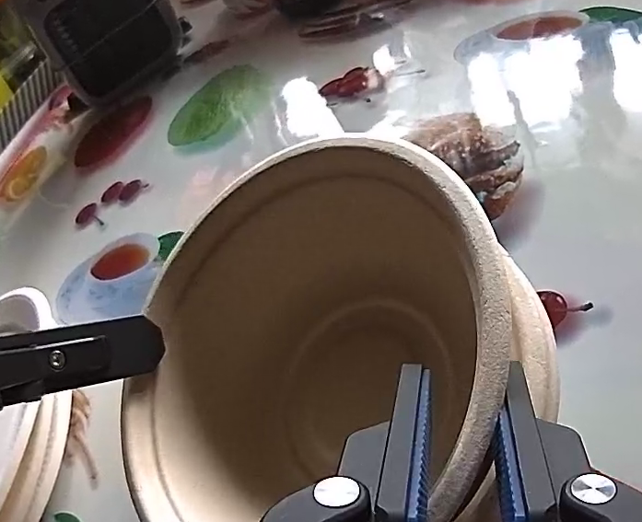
- the point at (79, 379) observed depth (meters): 0.148
- z offset the point at (211, 289) from the point at (502, 453) (meters): 0.102
- farther item, the point at (437, 244) vs the point at (157, 85): point at (157, 85)
- the point at (347, 177) distance from viewpoint (meters): 0.165
- distance from camera to the point at (166, 487) (meters): 0.162
- dist the point at (211, 289) to the point at (79, 379) (meters): 0.059
